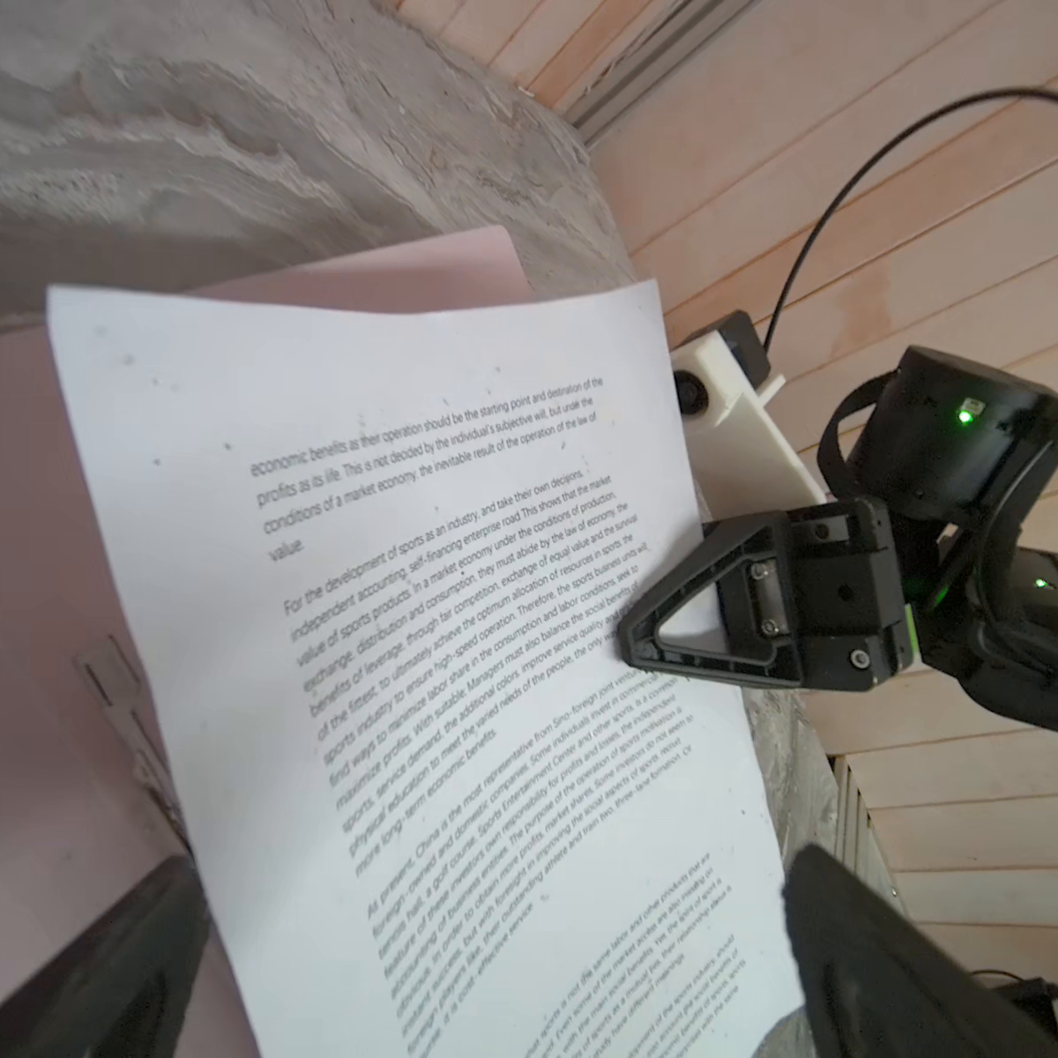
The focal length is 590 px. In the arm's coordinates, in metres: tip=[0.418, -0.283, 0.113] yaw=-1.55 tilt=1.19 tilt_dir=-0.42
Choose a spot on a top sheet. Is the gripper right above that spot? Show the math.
Top sheet: at (442, 642)
Spot straight below the gripper: (262, 900)
Offset right in the image ~ 0.032 m
Offset up in the image ~ 0.061 m
Image right, in the arm's axes = (cos(yaw), sin(yaw)) = (cos(-1.55), sin(-1.55)) = (0.021, -1.000)
Image up, in the arm's axes = (-sin(yaw), cos(yaw)) = (1.000, 0.021)
Move = offset right * image right + offset up * image up = 0.032 * (0.021, -1.000) + 0.061 * (1.000, 0.021) = (0.062, -0.031) m
New position = tip + move = (0.418, -0.283) + (0.062, -0.031) = (0.480, -0.314) m
Length of the move = sqrt(0.062**2 + (-0.031)**2) = 0.069 m
Lined up (within 0.02 m)? 0.069 >= 0.02, so no
